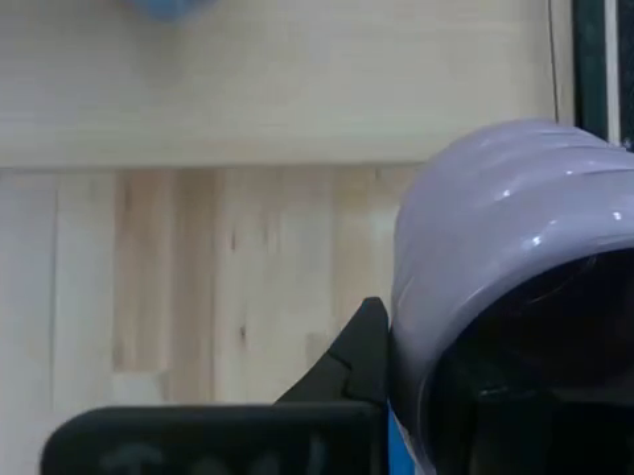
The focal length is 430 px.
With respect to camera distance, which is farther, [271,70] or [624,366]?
[271,70]

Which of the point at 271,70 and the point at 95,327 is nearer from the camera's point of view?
the point at 271,70

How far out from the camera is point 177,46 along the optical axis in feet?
0.714

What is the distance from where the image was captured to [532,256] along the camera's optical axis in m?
0.071

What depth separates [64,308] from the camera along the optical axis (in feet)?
1.158

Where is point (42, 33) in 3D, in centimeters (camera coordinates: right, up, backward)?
(-13.0, 9.7, -21.4)

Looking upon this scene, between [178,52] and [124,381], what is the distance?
0.261 metres

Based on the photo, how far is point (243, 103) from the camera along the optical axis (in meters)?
0.218

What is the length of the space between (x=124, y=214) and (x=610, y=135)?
42.5 centimetres

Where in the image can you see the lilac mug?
(550,264)

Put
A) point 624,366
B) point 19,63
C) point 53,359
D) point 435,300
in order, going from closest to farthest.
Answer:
point 435,300 → point 624,366 → point 19,63 → point 53,359

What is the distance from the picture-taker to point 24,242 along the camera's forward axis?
1.162 ft

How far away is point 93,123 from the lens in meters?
0.214

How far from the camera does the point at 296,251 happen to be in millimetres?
364

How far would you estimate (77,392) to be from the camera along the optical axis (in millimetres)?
350

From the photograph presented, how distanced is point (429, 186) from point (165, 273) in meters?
0.288

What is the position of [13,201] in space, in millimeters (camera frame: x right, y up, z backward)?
(-237, 28, -355)

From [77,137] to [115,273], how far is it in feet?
0.553
